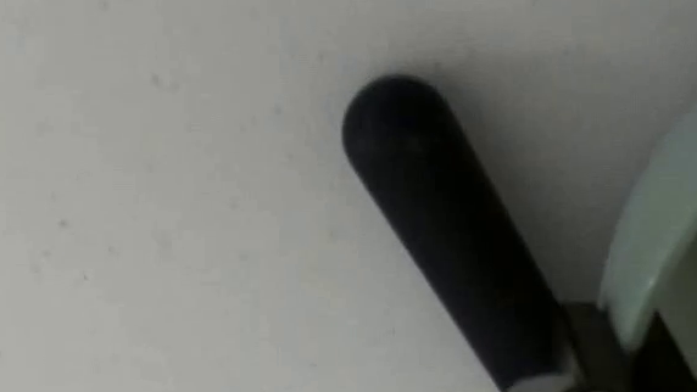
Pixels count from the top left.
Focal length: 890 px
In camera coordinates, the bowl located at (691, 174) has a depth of 14.6cm.
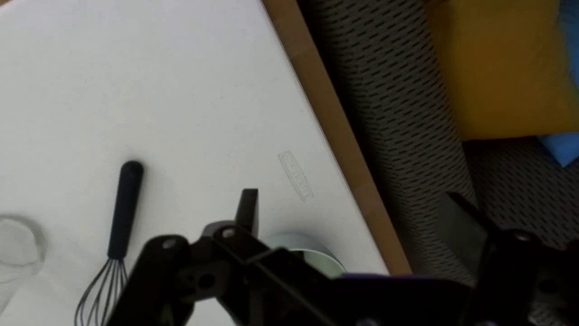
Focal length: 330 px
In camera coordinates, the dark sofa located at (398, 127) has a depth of 47.8cm.
